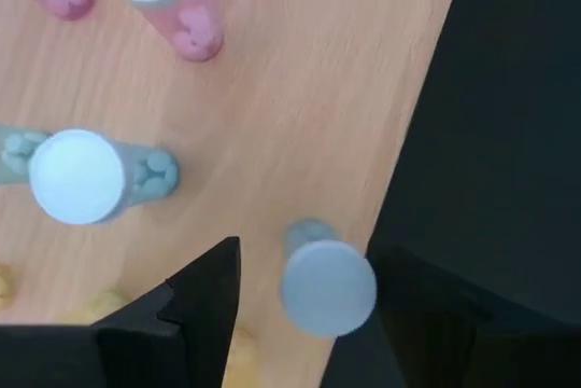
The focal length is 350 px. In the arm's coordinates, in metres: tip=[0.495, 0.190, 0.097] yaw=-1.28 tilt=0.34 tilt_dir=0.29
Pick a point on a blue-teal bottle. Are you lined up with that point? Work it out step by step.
Blue-teal bottle: pixel (326, 282)
Where the gripper would land: (305, 258)
Offset right in the image ≈ 0.003 m
Offset up in the image ≈ -0.002 m
Image right, in the arm's axes = (cos(yaw), sin(yaw)) = (cos(-1.28), sin(-1.28)) = (0.287, -0.958)
Image up, in the arm's axes = (-sin(yaw), cos(yaw)) = (0.958, 0.287)
Move = offset right · image right + offset up · image up = 0.003 · (0.287, -0.958) + (-0.002) · (0.958, 0.287) = (-0.001, -0.003) m
Goal = tip + move = (0.495, 0.190) + (-0.001, -0.003) = (0.494, 0.187) m
Distance to move = √((-0.001)² + (-0.003)²) = 0.003 m
Lined up (within 0.02 m)? 0.003 < 0.02, so yes
